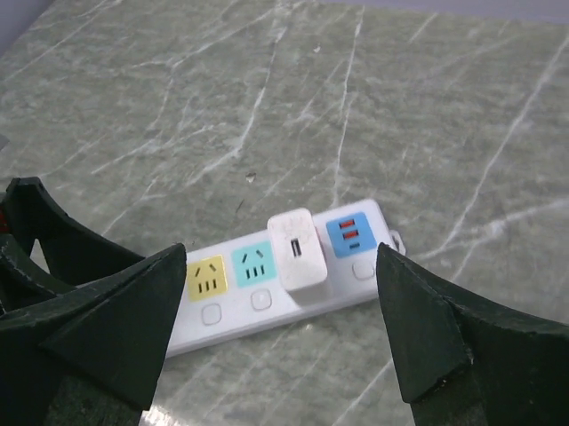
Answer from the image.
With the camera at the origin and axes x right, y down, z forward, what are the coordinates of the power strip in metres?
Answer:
(-0.046, 0.070, 0.281)
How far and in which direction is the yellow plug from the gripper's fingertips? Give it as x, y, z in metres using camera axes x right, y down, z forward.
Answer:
(-0.065, 0.039, 0.142)
